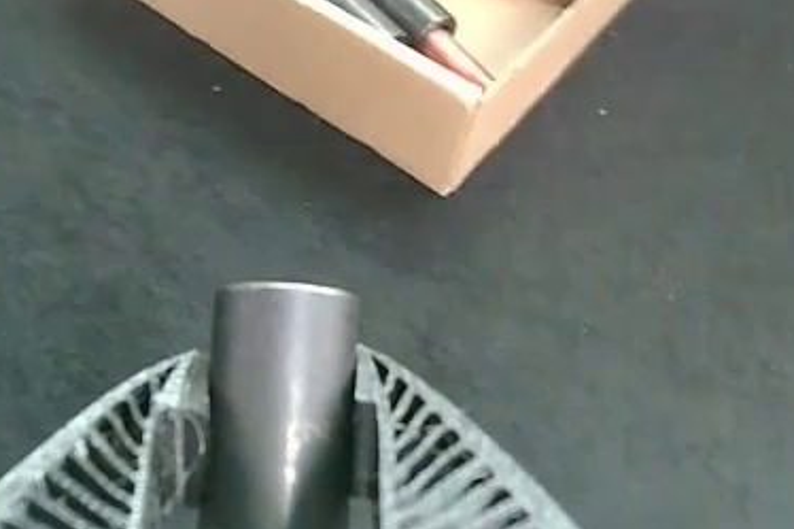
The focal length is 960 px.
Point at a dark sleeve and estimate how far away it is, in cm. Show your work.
Pixel: (274, 449)
Opposite edges: (208, 430), (354, 439)
Size in the image = √((354 - 208)² + (439 - 430)²) = 146 px
Physical size ≈ 1.9 cm
Distance = focal length × physical size / size in the image = 960 × 1.9 / 146 = 12.5 cm
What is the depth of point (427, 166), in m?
0.294
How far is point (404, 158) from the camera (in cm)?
29.8
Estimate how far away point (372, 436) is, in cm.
12.0
